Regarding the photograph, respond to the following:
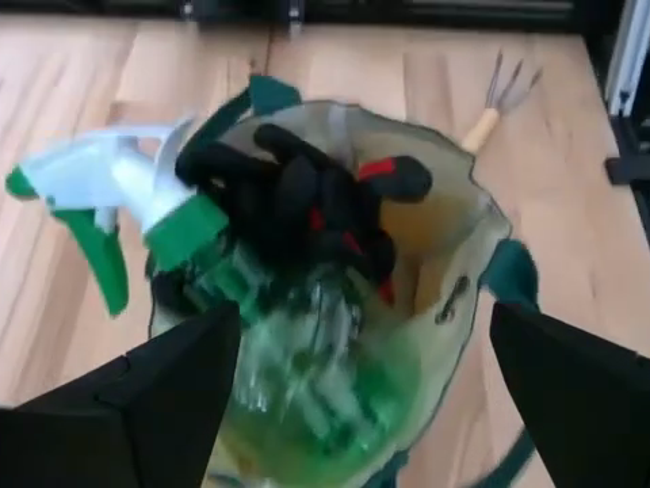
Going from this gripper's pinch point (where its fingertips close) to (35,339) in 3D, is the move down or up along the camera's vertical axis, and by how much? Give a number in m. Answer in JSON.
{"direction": "down", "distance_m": 0.049}

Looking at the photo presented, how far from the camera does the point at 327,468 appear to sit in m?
0.155

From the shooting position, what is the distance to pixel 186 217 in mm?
160

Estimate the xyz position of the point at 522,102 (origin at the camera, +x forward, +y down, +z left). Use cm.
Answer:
(42.2, -13.7, -19.1)

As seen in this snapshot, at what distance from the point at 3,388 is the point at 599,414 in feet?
1.176

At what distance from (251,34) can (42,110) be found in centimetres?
21.5

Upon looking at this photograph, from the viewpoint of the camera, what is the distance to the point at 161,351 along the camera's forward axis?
7.7 centimetres

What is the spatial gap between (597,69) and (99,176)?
0.482 metres

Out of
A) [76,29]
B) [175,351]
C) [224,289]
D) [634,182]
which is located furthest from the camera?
[76,29]

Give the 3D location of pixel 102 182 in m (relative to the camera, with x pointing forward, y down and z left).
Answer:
(0.169, -0.024, 0.086)

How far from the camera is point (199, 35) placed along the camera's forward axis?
457mm

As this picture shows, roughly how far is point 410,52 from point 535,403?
17.00 inches

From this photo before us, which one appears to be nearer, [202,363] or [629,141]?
[202,363]

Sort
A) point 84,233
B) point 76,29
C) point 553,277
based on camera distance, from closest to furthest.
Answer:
point 84,233 < point 553,277 < point 76,29

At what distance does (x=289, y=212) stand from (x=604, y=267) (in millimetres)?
294

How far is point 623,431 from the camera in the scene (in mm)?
64

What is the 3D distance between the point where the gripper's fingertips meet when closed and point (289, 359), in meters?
0.060

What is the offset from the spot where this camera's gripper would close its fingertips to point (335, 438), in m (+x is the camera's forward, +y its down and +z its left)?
(0.047, 0.050, 0.008)

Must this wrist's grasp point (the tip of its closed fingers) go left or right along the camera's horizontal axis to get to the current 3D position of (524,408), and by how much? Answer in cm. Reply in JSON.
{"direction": "right", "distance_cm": 3.1}

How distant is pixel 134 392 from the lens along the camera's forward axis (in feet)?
0.208

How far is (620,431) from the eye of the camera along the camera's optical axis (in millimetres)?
65

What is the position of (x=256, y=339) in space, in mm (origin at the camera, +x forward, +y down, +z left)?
(161, 35, 25)

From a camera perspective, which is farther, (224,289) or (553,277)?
(553,277)

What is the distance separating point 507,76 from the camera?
43.8 cm

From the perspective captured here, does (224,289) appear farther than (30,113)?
No

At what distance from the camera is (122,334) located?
31.7cm

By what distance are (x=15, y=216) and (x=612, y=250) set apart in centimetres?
49.0
